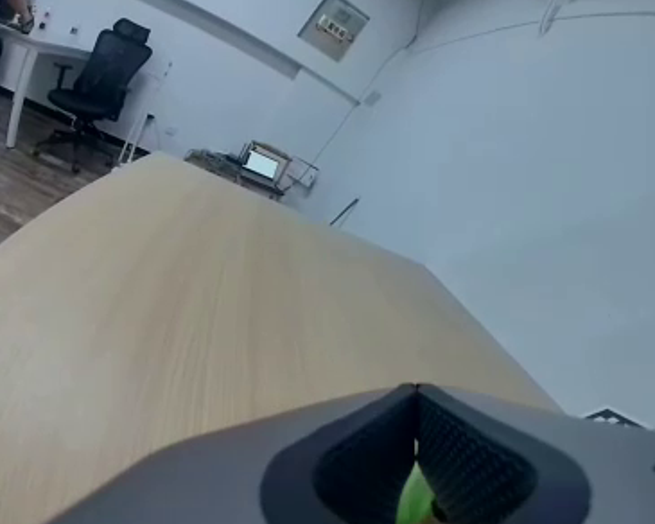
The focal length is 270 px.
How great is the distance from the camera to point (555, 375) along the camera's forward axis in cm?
49.6

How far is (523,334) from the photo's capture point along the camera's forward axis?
24.13 inches

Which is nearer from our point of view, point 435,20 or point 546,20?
point 546,20

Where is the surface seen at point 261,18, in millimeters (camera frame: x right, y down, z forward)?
(-714, -2063, 1934)

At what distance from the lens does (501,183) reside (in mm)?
820

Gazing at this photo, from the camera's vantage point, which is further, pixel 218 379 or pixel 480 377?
pixel 480 377

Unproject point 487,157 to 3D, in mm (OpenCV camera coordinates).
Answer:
(626, -435, 917)

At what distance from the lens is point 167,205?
1.592 feet

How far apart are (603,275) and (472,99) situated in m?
1.082

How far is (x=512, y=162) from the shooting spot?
2.617 ft

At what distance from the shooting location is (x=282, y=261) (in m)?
0.521

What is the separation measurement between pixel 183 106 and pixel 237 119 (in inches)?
20.31

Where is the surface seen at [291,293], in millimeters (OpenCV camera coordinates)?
(-58, 50, 445)

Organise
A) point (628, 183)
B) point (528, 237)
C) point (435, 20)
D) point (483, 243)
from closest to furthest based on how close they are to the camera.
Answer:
point (628, 183) < point (528, 237) < point (483, 243) < point (435, 20)

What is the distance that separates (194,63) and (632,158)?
303.9cm

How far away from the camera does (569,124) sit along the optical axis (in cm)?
60.3

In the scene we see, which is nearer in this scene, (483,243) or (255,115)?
(483,243)

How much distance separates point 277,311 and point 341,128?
2.488 m

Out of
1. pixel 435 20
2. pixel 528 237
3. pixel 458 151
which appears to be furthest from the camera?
pixel 435 20

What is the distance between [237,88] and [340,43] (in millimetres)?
1015

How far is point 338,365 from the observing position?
34.5 cm

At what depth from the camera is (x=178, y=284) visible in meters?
0.339

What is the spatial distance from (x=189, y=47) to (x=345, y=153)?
1731 mm
